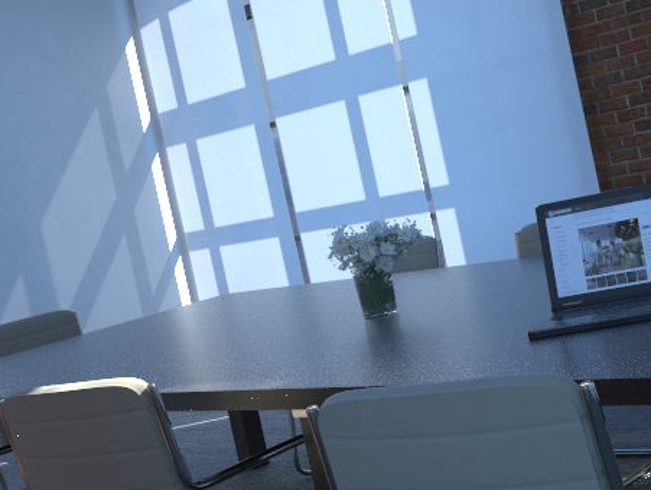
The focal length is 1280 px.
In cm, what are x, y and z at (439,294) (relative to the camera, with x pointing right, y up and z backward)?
(38, -16, -424)

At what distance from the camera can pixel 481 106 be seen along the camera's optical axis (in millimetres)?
6950

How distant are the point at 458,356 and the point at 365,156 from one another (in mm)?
4876

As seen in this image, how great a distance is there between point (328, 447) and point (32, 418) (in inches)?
48.3

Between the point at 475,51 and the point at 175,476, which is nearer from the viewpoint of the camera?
the point at 175,476

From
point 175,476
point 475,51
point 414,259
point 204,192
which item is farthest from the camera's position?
point 204,192

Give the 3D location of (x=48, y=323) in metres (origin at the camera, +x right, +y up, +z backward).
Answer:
(-1.24, -0.35, -6.01)

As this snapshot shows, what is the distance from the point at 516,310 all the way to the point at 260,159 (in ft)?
17.0

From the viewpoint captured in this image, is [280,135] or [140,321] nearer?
[140,321]

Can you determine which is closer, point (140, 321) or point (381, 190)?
point (140, 321)

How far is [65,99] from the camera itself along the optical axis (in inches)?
353

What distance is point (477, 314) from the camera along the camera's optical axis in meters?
3.55

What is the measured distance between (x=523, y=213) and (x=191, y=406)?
3845 millimetres

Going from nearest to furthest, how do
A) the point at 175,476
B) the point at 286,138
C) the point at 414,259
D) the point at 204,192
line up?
the point at 175,476
the point at 414,259
the point at 286,138
the point at 204,192

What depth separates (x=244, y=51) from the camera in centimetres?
841

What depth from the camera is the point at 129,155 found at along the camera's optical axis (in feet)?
30.3

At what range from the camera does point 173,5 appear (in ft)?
29.2

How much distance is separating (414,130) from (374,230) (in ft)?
14.1

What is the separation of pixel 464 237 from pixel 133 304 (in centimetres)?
287

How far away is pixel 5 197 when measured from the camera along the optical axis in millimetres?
8625

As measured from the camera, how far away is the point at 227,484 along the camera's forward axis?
5.91m

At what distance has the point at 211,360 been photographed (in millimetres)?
3869

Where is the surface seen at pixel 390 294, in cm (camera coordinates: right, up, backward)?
(20, -15, -399)
